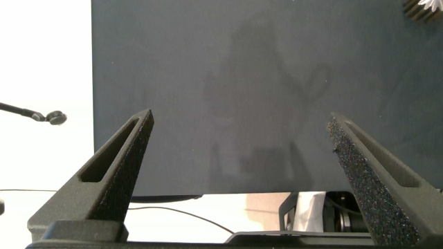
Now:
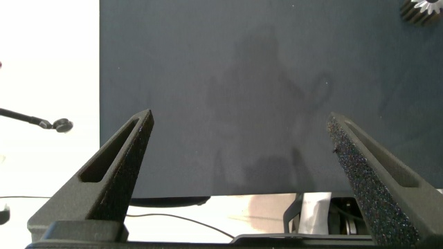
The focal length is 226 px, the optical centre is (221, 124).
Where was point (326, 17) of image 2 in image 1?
[327, 12]
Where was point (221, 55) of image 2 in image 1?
[219, 51]
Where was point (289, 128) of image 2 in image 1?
[287, 127]
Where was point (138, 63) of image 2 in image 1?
[132, 58]
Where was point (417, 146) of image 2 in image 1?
[416, 146]
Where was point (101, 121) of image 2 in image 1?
[95, 117]
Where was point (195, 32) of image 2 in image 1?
[192, 26]
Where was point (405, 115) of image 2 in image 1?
[405, 115]
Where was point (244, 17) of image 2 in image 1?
[243, 11]
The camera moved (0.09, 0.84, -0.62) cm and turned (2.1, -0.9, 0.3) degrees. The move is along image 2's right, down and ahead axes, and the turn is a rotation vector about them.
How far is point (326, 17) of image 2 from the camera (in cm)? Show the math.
Match in image 1: (327, 12)
Lens distortion: small
Without the rotation = (327, 12) rotated by (-2.1, 0.9, -0.3) degrees = (329, 21)
Parallax in y = 21 - 17 = 4 px, too small to triangulate
Depth ≈ 31.0 cm
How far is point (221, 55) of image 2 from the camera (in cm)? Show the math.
Match in image 1: (219, 51)
Lens distortion: small
Without the rotation = (219, 51) rotated by (-2.1, 0.9, -0.3) degrees = (222, 60)
Parallax in y = 60 - 55 = 5 px, too small to triangulate
Depth ≈ 33.3 cm
